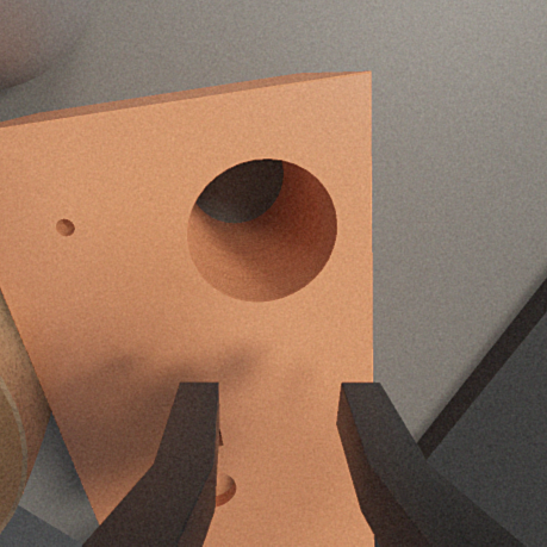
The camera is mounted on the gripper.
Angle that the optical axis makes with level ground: 62°
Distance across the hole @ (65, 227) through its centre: 0.005 metres
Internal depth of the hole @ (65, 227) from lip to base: 0.006 metres
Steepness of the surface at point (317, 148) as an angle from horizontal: 0°
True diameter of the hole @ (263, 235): 0.043 metres
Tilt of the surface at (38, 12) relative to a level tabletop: 90°
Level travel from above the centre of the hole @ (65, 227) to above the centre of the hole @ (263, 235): 0.053 metres
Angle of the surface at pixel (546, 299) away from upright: 1°
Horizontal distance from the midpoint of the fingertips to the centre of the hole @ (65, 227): 0.065 metres
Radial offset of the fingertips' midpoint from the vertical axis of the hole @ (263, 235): 0.033 metres
